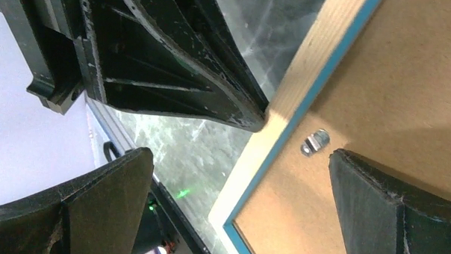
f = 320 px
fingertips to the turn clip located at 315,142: 4 cm
